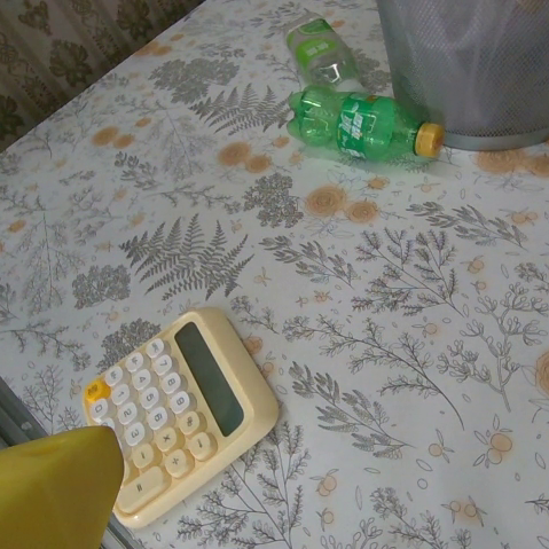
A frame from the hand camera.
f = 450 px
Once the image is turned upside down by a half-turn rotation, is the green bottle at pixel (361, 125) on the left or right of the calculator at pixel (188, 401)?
left

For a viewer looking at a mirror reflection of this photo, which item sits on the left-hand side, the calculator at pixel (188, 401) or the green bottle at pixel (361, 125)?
the green bottle

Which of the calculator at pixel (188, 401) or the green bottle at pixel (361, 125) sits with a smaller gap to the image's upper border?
the green bottle

